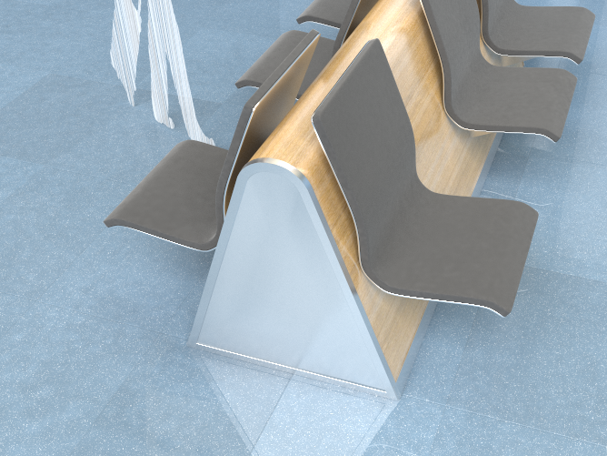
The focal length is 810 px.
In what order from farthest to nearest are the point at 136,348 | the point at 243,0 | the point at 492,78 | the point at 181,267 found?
the point at 243,0
the point at 492,78
the point at 181,267
the point at 136,348

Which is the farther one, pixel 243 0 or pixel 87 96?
pixel 243 0

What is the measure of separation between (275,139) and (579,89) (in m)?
2.32

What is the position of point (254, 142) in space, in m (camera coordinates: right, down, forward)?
(-0.14, -0.24, 2.35)

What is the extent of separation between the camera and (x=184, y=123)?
3615 millimetres

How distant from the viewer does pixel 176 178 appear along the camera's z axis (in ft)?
8.96

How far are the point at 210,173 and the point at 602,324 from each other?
56.0 inches

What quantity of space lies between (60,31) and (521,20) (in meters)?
2.56

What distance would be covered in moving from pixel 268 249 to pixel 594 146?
6.32ft

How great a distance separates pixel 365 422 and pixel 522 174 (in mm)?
1489

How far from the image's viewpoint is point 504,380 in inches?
97.9

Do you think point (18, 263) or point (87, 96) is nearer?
point (18, 263)

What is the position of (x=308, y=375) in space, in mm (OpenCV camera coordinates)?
(16, 465, 2528)

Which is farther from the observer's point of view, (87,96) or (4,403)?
(87,96)

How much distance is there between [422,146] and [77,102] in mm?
1970

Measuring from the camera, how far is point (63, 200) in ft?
11.1

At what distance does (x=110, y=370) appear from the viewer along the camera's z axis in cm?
261

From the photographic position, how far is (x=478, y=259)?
2330 mm

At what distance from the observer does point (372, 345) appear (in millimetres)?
2337

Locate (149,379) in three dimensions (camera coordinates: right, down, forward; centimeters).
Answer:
(-49, 48, 257)

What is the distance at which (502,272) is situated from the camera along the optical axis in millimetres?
2277

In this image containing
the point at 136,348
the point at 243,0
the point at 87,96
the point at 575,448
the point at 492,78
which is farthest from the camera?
the point at 243,0

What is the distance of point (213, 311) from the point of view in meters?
2.52
